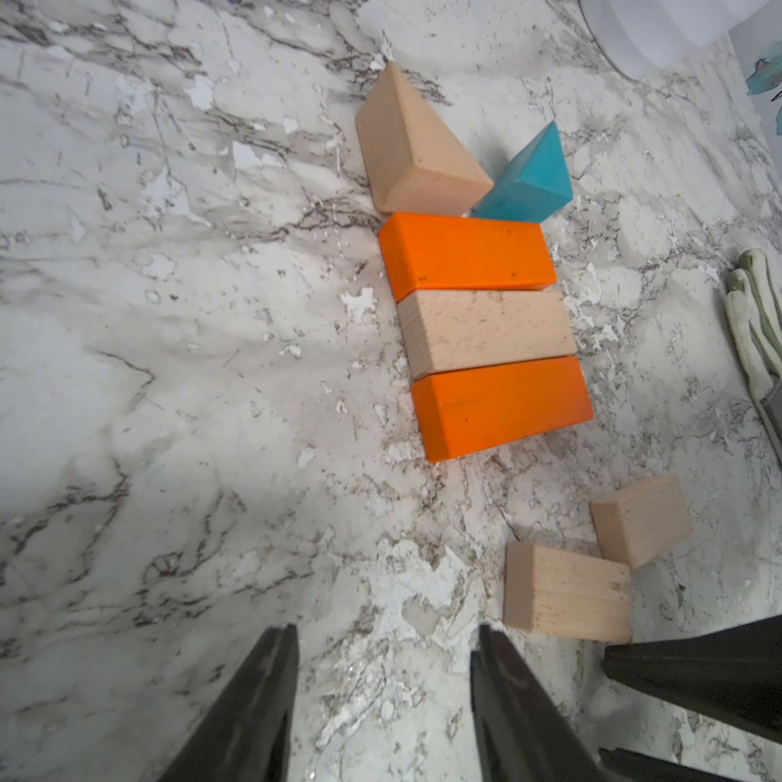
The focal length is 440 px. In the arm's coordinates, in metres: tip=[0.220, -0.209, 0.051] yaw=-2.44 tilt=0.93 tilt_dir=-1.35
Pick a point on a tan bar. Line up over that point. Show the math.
Tan bar: pixel (486, 330)
Going straight down, the gripper lands at: (304, 619)
Error right in the picture ~ 0.065 m
Error up in the picture ~ 0.096 m
Picture right, in the arm's axes = (cos(yaw), sin(yaw)) = (cos(-2.44), sin(-2.44)) = (-0.764, -0.645)
Picture up, in the arm's axes = (-sin(yaw), cos(yaw)) = (0.645, -0.764)
Move = error right * picture right + error up * picture up = 0.065 * (-0.764, -0.645) + 0.096 * (0.645, -0.764) = (0.012, -0.115) m
Target = tip + move = (0.220, -0.209) + (0.012, -0.115) = (0.232, -0.324) m
Length of the move = sqrt(0.012**2 + (-0.115)**2) = 0.116 m
Lined up before the move (within 0.02 m)? 0.116 >= 0.02, so no
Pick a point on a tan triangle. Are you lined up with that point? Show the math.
Tan triangle: pixel (414, 144)
Going straight down, the gripper lands at: (304, 619)
Error right in the picture ~ 0.020 m
Error up in the picture ~ 0.146 m
Picture right, in the arm's axes = (cos(yaw), sin(yaw)) = (cos(-2.44), sin(-2.44)) = (-0.764, -0.645)
Picture up, in the arm's axes = (-sin(yaw), cos(yaw)) = (0.645, -0.764)
Move = error right * picture right + error up * picture up = 0.020 * (-0.764, -0.645) + 0.146 * (0.645, -0.764) = (0.079, -0.124) m
Target = tip + move = (0.220, -0.209) + (0.079, -0.124) = (0.299, -0.333) m
Length of the move = sqrt(0.079**2 + (-0.124)**2) = 0.147 m
Lined up (within 0.02 m)? 0.147 >= 0.02, so no
